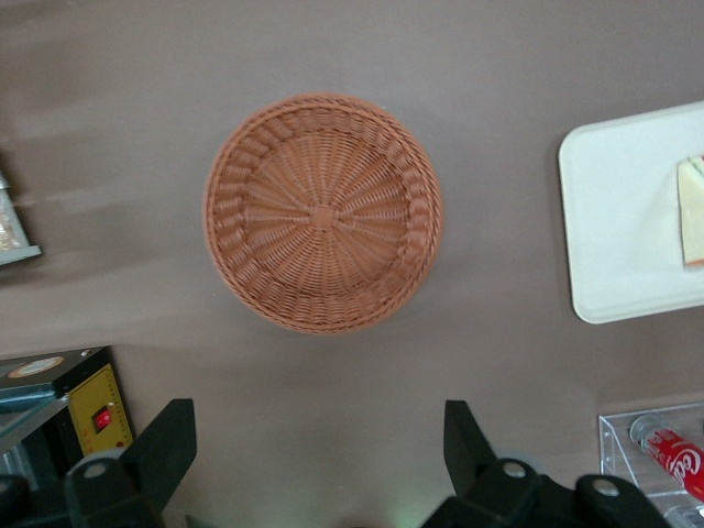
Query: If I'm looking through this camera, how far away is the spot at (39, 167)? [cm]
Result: about 57.0 centimetres
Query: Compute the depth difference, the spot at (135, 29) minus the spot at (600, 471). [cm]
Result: about -11.2 centimetres
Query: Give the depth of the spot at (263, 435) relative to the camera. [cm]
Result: about 64.4 centimetres
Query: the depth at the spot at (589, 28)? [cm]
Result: about 51.9 centimetres
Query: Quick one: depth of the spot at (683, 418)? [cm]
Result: about 62.0 centimetres
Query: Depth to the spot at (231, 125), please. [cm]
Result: about 55.2 centimetres
